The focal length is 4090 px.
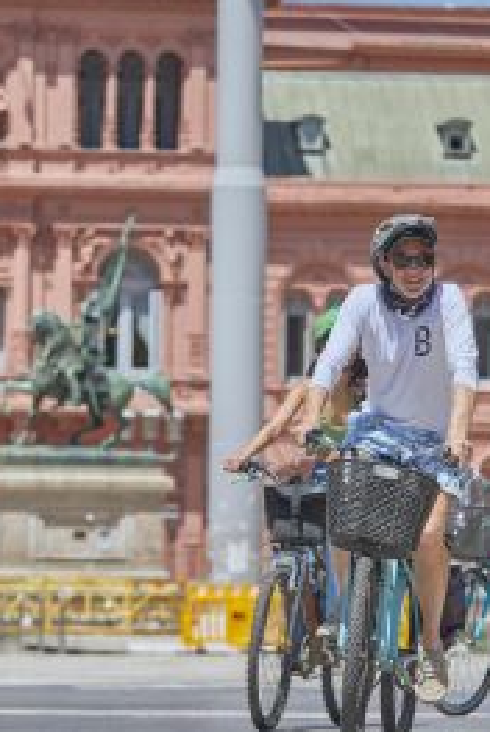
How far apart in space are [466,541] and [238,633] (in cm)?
2218

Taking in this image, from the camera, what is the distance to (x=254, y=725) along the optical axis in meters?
15.2

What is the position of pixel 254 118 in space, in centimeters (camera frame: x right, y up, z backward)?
(9, 218, -3593)

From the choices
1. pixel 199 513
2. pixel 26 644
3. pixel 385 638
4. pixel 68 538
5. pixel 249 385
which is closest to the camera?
pixel 385 638

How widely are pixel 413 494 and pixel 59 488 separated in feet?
129

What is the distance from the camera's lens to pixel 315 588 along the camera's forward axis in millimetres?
14572

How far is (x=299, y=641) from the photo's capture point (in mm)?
14655

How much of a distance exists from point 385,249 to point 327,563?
4.12 ft

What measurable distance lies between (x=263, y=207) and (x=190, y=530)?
1687 inches

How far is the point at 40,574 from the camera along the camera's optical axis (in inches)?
2002

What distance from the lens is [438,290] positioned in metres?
14.2

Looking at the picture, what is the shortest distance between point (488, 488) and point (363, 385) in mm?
2657

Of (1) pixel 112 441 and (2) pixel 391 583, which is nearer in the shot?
(2) pixel 391 583

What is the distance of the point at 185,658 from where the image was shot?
117ft

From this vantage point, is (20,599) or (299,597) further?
(20,599)

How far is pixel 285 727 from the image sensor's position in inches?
622

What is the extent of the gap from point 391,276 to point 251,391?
2294 centimetres

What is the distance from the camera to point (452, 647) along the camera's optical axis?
50.1ft

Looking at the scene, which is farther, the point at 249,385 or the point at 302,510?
the point at 249,385

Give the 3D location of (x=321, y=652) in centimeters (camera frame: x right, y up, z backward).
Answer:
(27, -103, -1466)

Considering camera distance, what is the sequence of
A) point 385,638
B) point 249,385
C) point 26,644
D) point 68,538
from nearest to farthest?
point 385,638 → point 249,385 → point 26,644 → point 68,538

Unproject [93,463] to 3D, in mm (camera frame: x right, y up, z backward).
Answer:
(-1954, -1254, -52707)

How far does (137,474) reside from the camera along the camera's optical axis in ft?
173
